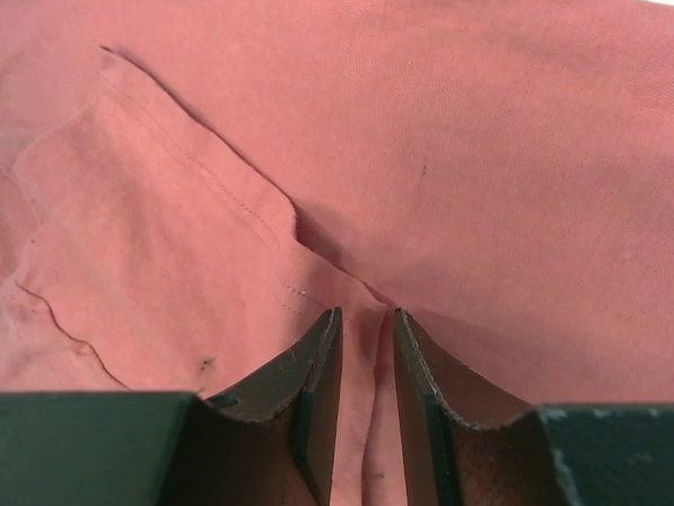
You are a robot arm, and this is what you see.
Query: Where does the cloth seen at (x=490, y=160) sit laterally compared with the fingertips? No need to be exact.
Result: The side-to-side move that centers the gripper on the cloth seen at (x=490, y=160) is 0.04 meters right.
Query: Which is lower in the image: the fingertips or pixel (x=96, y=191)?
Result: The fingertips are lower in the image.
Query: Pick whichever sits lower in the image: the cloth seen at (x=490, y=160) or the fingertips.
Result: The fingertips are lower in the image.
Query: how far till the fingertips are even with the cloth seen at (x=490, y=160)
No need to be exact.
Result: Projected onto the approach axis, the distance from the fingertips to the cloth seen at (x=490, y=160) comes to 0.03 meters.
